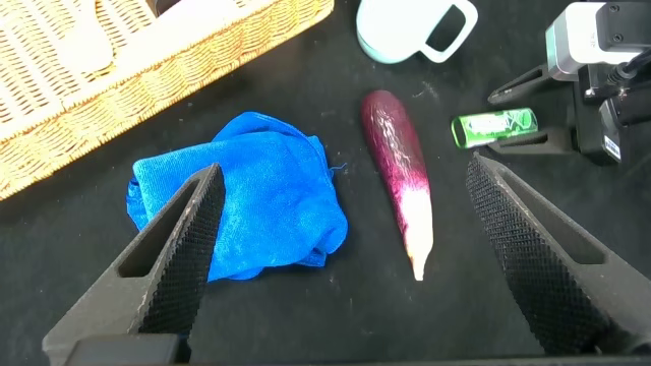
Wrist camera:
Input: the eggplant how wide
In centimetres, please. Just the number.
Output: 3.4
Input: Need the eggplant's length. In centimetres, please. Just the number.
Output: 15.0
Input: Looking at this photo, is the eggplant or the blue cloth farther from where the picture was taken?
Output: eggplant
